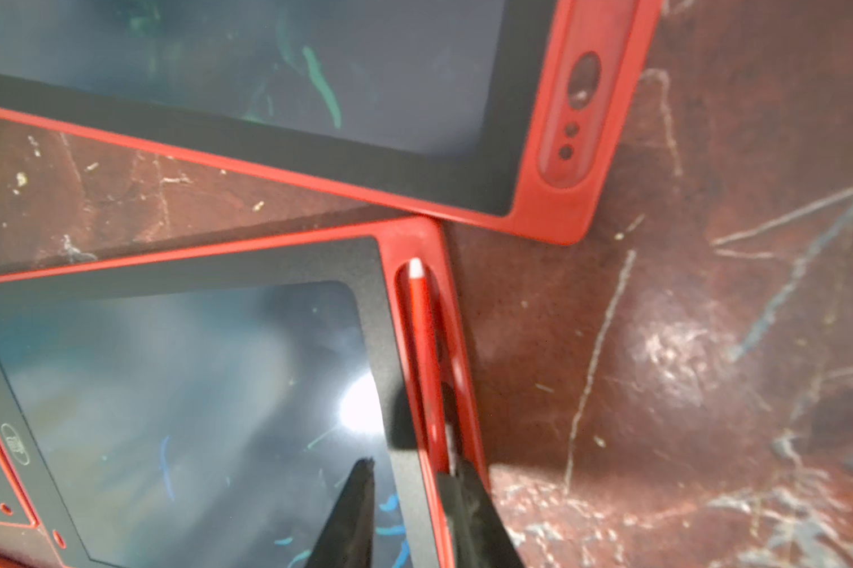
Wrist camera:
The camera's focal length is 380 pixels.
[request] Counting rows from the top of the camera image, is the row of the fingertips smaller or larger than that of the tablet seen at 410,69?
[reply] larger
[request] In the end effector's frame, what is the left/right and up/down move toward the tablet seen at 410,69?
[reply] left 0.001 meters, then up 0.086 meters
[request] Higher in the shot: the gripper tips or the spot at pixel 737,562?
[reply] the gripper tips
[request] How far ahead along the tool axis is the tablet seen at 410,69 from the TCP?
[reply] 0.023 meters
